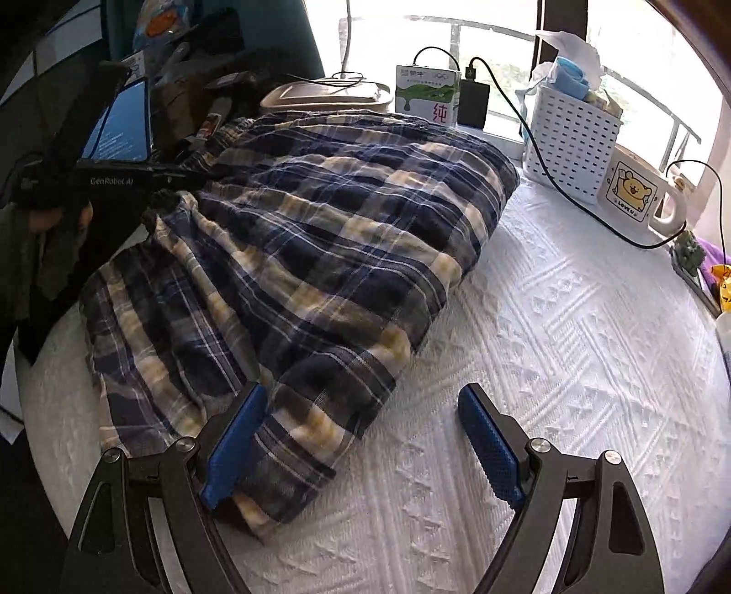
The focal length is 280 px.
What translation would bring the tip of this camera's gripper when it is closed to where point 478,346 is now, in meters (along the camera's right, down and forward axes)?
(0.056, -0.020, 0.001)

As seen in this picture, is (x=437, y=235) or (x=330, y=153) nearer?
(x=437, y=235)

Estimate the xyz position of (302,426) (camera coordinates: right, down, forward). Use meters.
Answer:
(-0.021, 0.039, 0.090)

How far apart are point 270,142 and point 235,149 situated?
33 millimetres

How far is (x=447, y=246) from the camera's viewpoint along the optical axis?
11.8cm

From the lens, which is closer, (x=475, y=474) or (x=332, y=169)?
(x=475, y=474)

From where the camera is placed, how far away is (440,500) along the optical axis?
89 millimetres

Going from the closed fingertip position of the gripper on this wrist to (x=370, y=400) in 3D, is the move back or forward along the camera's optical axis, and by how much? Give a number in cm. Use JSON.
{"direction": "back", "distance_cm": 3.3}

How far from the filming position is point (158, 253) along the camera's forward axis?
6.27 inches

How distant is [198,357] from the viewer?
11.7 cm

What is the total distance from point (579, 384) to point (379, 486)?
0.111 meters

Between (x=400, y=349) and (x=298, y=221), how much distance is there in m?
0.082

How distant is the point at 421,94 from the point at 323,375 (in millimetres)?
282

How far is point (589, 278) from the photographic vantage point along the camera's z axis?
15.5 centimetres

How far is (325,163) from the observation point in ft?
0.506

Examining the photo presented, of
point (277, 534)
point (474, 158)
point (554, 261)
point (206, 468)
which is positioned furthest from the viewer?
point (554, 261)

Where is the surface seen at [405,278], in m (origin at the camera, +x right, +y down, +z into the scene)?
(0.016, -0.013, 0.106)

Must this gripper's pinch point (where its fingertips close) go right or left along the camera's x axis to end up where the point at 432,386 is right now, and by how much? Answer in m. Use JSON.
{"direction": "right", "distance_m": 0.029}

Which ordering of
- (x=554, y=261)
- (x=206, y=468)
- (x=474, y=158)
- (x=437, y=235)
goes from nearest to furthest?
(x=206, y=468), (x=437, y=235), (x=474, y=158), (x=554, y=261)

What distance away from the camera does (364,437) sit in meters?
0.108

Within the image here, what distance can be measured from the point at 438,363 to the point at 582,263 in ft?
0.497

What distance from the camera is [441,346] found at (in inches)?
5.19

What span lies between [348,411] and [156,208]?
221 millimetres

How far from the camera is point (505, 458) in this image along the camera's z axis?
0.224 ft

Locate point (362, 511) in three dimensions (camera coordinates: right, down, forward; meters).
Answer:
(0.000, 0.076, 0.089)

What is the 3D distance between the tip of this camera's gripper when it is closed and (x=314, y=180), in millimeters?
117

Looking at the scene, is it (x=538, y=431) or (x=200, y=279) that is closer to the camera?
(x=538, y=431)
